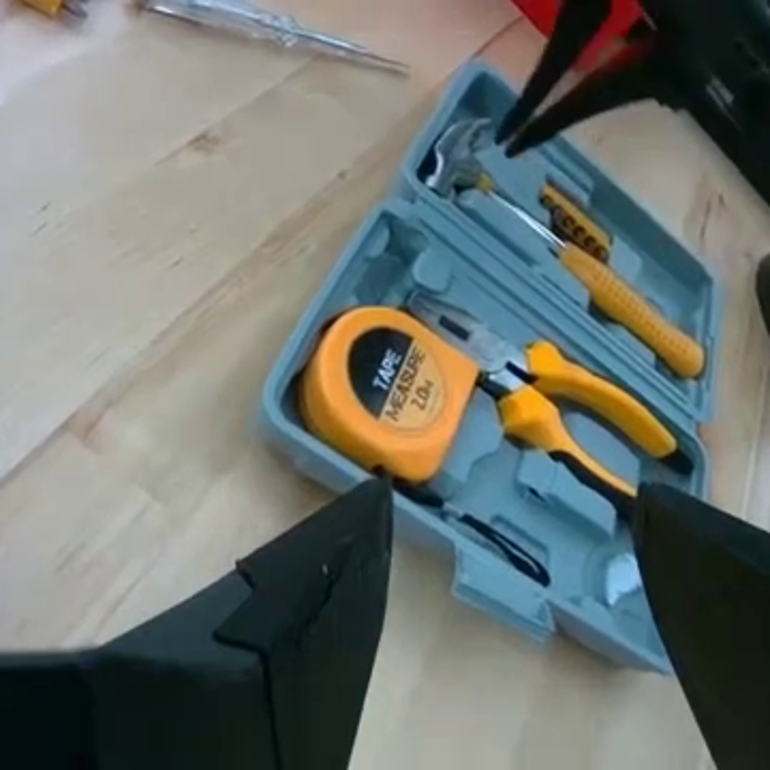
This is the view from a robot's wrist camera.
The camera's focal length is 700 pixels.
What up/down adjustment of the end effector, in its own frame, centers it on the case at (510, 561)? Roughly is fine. You'd move 9cm down.
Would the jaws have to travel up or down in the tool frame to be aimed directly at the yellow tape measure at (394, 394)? Move the gripper down.
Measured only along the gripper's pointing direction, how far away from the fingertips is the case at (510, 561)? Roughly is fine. Approximately 12cm.
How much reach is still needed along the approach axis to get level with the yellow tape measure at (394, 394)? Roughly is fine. 13cm.
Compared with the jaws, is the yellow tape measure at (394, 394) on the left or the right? Easy: left.
